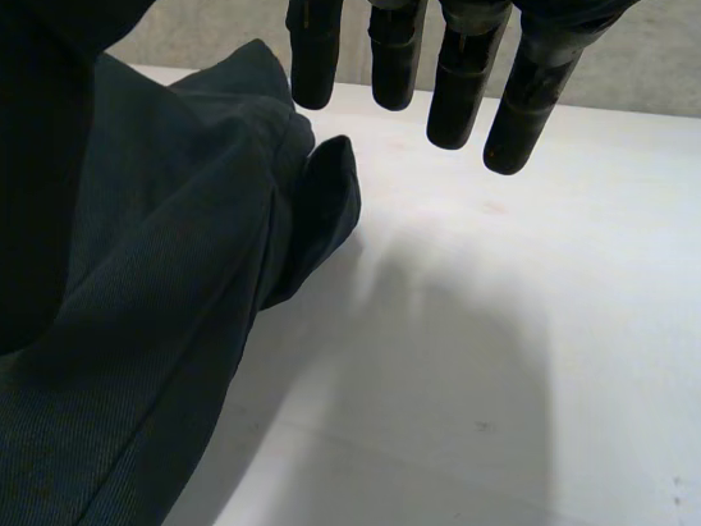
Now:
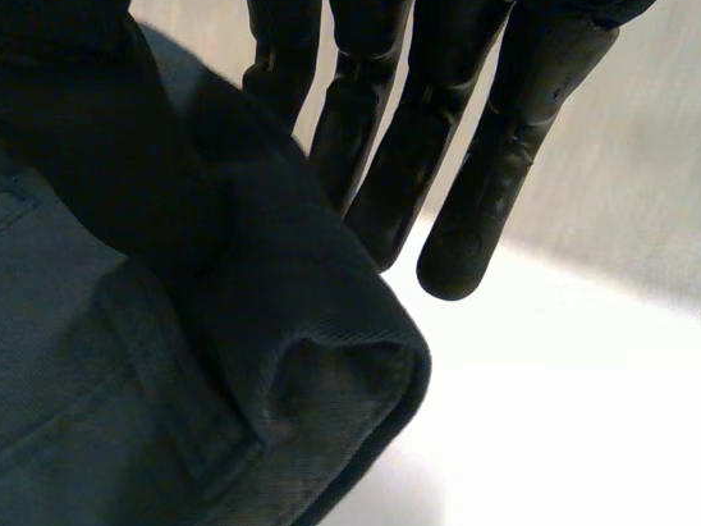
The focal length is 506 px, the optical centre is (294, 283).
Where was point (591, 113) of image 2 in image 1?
out of view
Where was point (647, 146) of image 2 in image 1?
out of view
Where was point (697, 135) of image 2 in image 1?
out of view
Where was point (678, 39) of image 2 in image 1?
out of view
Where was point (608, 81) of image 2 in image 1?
out of view
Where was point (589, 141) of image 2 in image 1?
out of view
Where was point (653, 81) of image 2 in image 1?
out of view
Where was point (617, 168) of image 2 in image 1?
out of view
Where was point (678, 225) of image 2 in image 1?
out of view
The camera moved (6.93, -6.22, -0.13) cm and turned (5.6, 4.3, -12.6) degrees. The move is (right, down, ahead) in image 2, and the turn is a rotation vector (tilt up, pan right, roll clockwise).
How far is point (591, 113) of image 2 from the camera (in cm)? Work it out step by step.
Same point in image 1: out of view, so can't triangulate
Depth by eye ≈ 49.4 cm
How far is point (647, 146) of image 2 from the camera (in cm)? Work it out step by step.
Same point in image 1: out of view, so can't triangulate
Depth by eye ≈ 48.3 cm
